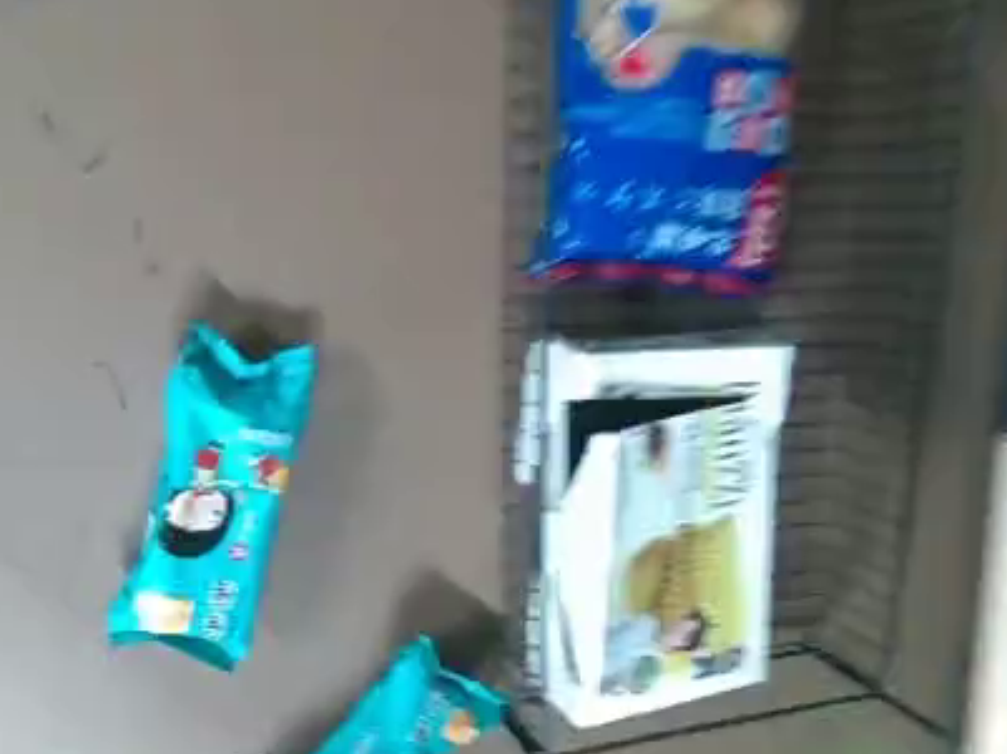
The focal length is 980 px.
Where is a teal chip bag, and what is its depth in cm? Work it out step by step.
Position in the image: (234, 410)
Opposite edges: (175, 647), (246, 356)
Span in the image = √((246 - 175)² + (647 - 356)²) = 300 px
Physical span ≈ 11.4 cm
Distance from the camera = focal length × physical span / span in the image = 980 × 11.4 / 300 = 37.2 cm
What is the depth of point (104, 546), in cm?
38.9
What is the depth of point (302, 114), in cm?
37.0
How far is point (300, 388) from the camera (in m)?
0.370
